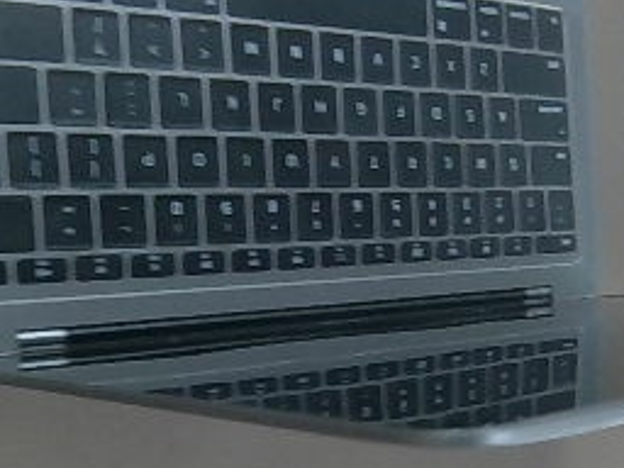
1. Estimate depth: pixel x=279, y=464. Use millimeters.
Roughly 392 millimeters
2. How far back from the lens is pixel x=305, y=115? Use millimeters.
Roughly 403 millimeters
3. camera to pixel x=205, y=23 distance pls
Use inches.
Roughly 15.0 inches
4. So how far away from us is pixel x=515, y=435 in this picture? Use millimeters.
Roughly 150 millimeters
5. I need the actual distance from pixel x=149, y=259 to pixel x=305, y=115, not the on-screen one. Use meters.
Roughly 0.083 meters
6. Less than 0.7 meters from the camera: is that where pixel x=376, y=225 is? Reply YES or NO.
YES
